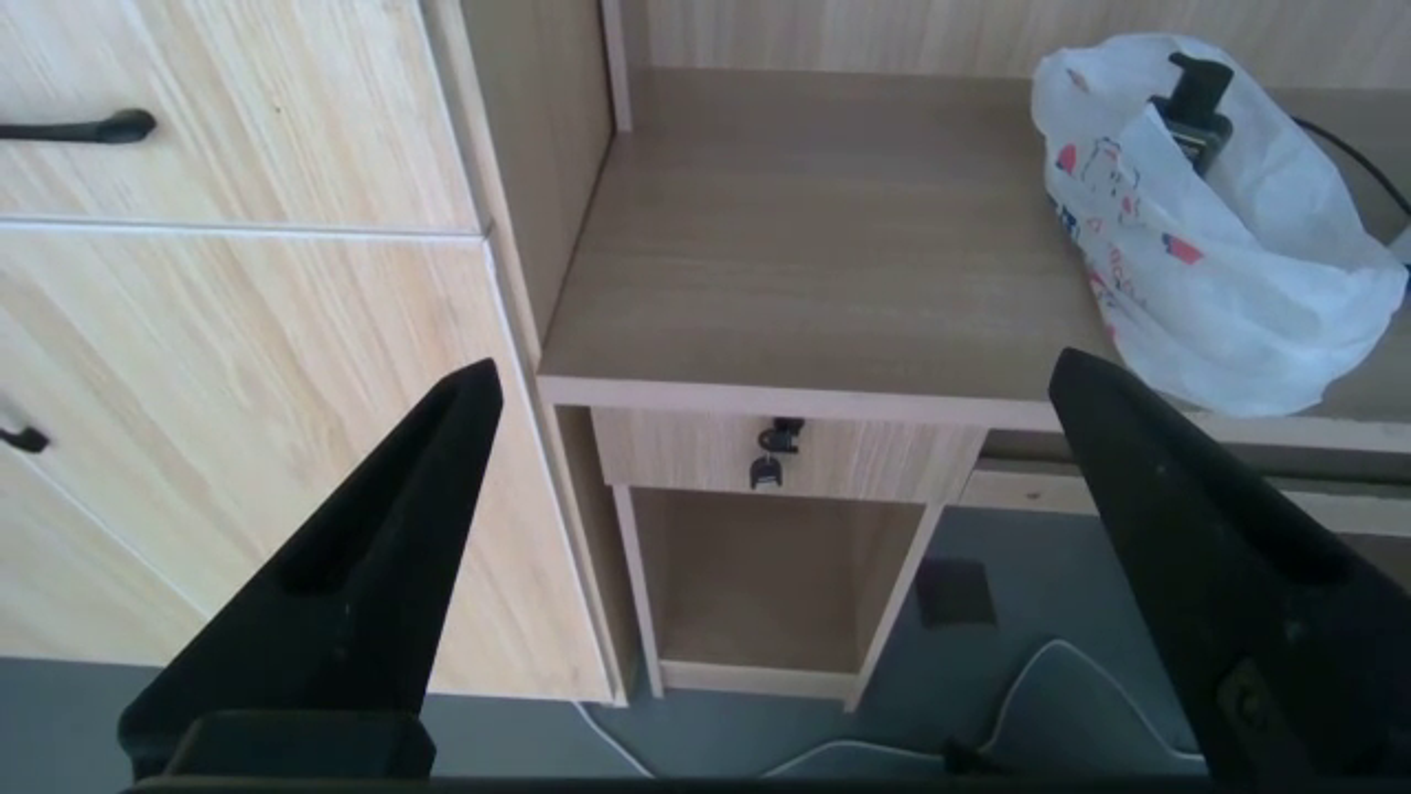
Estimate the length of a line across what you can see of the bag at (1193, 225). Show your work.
Actual size ≈ 29.5 cm
Opposite edges: (1035, 74), (1348, 374)
Size in the image = √((1348 - 1035)² + (374 - 74)²) = 434 px
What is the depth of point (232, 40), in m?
0.323
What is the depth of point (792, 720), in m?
1.010
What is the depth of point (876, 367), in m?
0.490
